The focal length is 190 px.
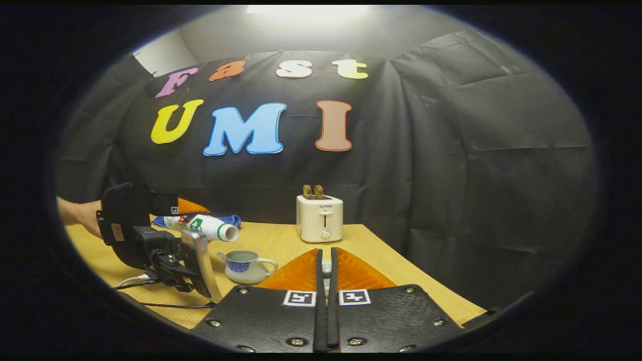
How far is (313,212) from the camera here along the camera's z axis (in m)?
0.494

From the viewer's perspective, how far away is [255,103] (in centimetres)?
73.2

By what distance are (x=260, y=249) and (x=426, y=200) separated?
567 mm

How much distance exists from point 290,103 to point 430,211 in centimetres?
76.8

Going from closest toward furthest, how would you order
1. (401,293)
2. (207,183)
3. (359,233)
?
1. (401,293)
2. (359,233)
3. (207,183)

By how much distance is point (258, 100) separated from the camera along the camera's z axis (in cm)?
73.7

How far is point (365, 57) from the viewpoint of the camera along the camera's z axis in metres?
0.847

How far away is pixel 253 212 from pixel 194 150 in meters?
0.431

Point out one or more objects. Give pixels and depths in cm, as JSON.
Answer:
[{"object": "teapot", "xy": [245, 264], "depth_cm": 24.7}]

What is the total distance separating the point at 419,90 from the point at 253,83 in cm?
81.6

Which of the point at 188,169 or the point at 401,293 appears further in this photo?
the point at 188,169

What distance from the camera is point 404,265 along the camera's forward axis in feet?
1.072

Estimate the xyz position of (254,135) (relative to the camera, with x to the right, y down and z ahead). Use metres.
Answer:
(-0.280, -0.220, 0.704)

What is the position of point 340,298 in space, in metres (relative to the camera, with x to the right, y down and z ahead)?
(0.009, 0.059, 0.063)

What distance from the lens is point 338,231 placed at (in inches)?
20.22

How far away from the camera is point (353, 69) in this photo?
0.822 meters

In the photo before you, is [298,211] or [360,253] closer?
[360,253]

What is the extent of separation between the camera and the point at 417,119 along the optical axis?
0.637m
